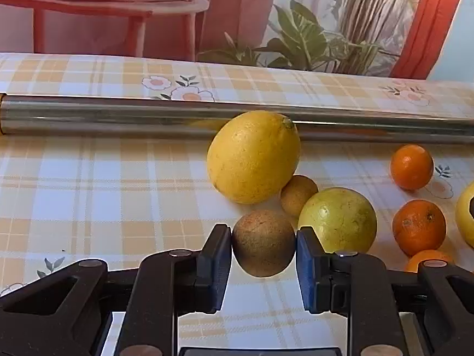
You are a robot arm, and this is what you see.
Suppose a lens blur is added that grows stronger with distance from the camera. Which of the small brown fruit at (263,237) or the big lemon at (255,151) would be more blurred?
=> The big lemon.
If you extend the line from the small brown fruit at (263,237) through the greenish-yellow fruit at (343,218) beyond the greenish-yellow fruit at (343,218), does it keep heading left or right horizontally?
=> Right.
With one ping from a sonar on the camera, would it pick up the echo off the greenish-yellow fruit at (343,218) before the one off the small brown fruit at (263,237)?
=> No.
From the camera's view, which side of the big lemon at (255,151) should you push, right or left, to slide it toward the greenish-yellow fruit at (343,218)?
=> Left.
